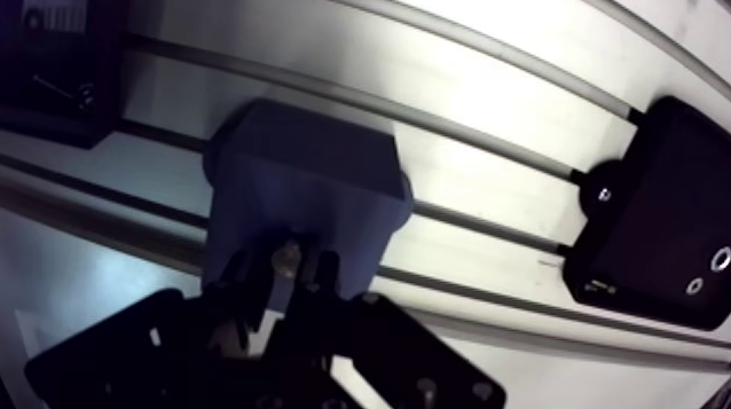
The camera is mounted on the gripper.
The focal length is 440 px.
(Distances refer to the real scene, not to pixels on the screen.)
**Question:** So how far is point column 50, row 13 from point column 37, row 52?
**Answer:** about 25 millimetres

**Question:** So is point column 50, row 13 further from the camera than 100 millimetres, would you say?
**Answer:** yes

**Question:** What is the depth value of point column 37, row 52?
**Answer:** about 190 millimetres

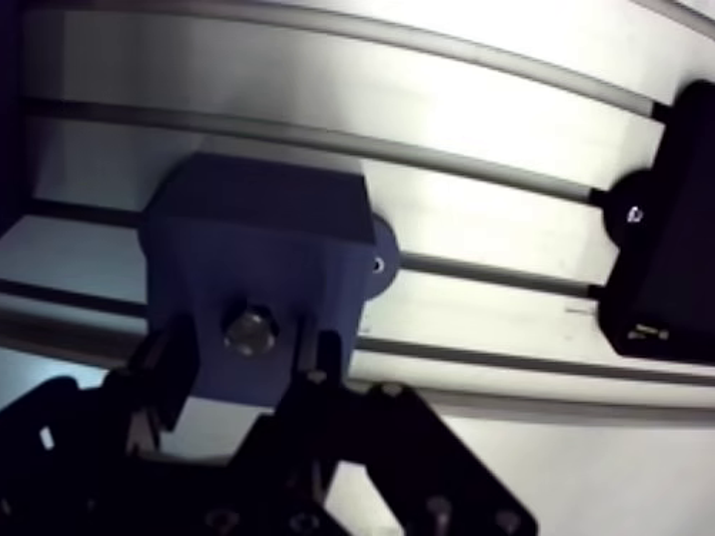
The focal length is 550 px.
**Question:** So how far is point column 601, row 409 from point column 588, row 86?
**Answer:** about 194 millimetres

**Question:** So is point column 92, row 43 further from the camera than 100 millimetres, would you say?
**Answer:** yes

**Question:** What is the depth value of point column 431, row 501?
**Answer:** about 91 millimetres

